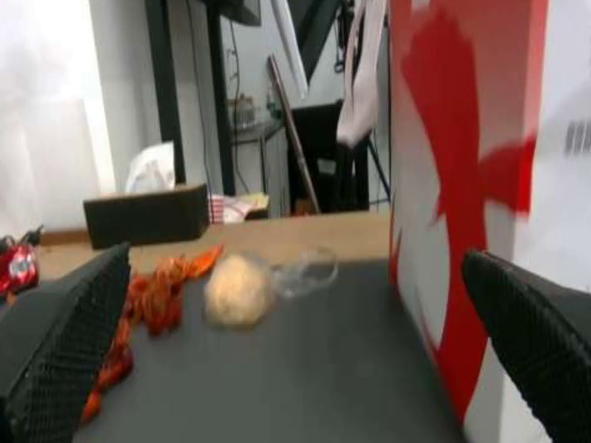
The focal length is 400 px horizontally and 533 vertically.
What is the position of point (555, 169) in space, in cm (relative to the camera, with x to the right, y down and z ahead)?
(12.6, -1.9, 20.4)

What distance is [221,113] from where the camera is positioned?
1383 millimetres

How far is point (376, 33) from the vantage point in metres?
0.29

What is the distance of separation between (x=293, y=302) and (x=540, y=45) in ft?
1.13

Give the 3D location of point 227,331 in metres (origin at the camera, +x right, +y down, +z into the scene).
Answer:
(-0.077, 0.094, 0.443)

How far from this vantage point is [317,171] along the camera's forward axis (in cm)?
273.2

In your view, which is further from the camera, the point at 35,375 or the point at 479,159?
the point at 479,159

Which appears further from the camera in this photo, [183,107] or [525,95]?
[183,107]

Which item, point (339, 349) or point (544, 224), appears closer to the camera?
point (544, 224)

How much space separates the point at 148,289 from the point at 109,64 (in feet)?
1.75

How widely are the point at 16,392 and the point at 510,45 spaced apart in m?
0.23

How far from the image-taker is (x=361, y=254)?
0.61 meters

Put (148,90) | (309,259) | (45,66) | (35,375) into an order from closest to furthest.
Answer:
(35,375)
(309,259)
(45,66)
(148,90)

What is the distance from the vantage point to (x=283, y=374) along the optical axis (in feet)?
1.19

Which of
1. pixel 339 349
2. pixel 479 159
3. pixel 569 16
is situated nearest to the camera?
pixel 569 16

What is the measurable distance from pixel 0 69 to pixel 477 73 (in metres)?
0.96

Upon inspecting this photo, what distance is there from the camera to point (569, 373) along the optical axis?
0.281ft

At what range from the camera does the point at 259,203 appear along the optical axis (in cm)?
139.6

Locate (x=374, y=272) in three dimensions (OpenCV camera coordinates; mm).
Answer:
(104, 52, 547)

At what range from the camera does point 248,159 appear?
183.9 cm

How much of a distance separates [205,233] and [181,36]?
488mm

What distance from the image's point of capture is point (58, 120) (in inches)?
31.68

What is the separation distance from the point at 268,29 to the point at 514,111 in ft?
8.59
